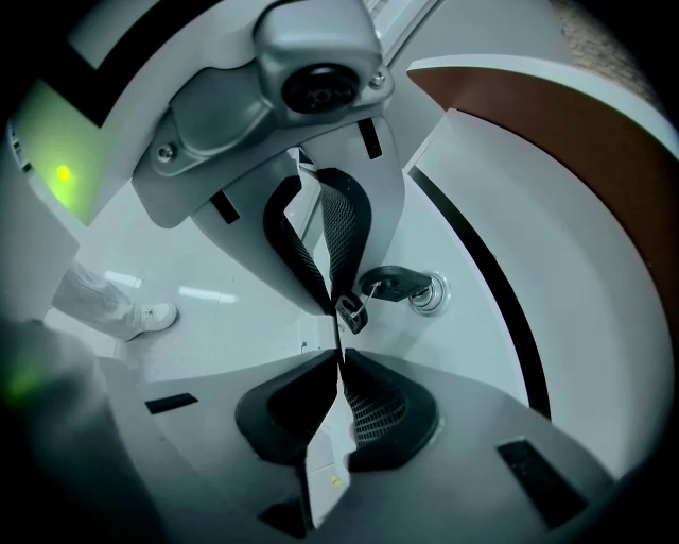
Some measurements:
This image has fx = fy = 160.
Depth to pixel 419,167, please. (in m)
0.145 m
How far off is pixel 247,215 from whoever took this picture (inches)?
2.6 in
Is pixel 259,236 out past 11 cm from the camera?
No
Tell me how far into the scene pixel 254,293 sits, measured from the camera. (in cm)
59.8 cm
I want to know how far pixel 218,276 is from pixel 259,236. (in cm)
69.5 cm
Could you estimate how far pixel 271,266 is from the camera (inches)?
3.4 in
